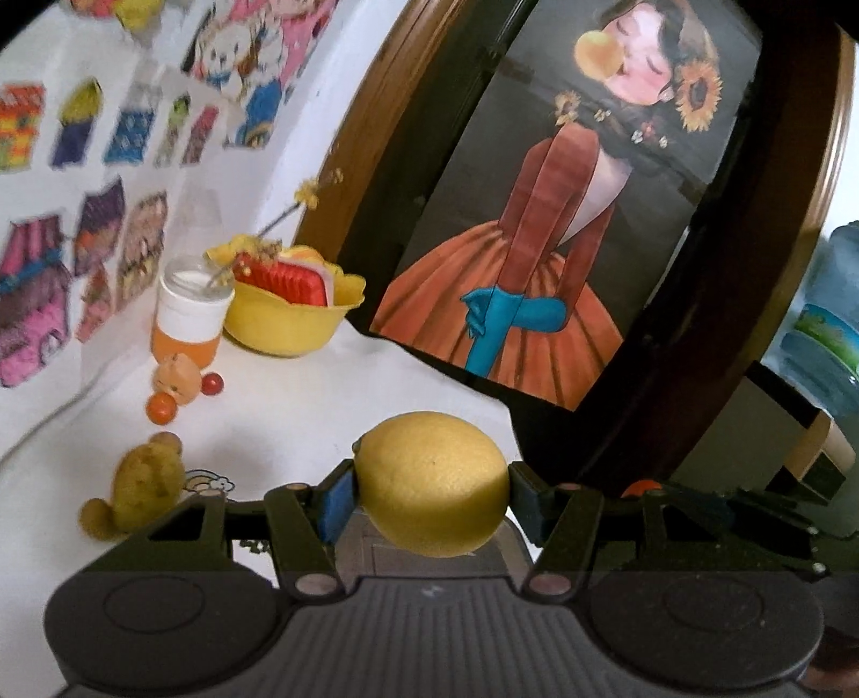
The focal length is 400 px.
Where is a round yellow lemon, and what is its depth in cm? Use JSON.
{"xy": [434, 483], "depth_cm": 12.6}
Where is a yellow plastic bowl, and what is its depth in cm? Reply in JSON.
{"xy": [261, 321], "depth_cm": 42.4}
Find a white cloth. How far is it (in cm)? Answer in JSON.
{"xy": [284, 420], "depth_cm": 39.9}
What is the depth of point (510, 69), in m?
0.641
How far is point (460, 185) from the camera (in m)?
0.761
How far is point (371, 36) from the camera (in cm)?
44.2
